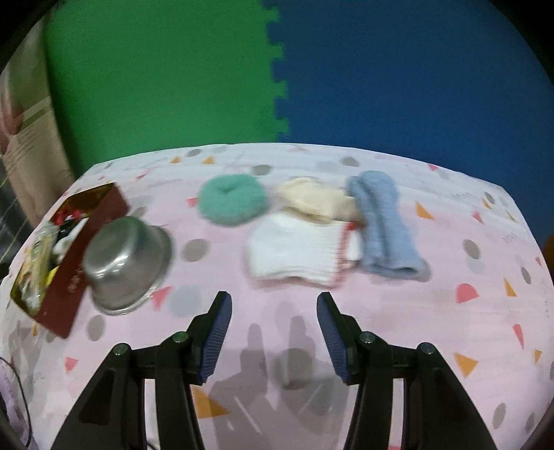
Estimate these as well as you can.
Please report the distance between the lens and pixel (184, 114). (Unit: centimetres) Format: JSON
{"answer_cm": 36.4}
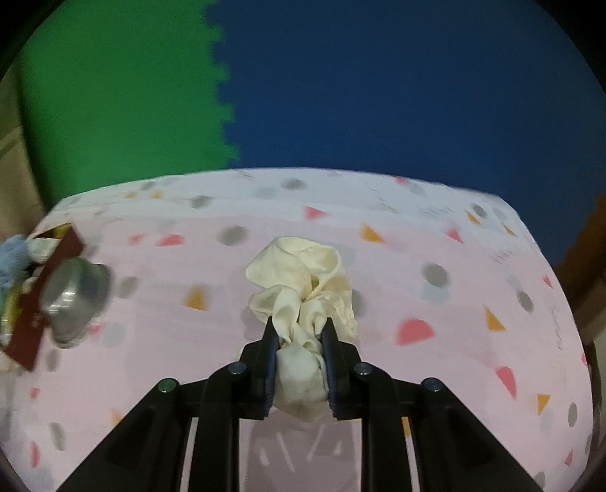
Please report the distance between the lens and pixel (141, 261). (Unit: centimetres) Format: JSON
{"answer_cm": 23.3}
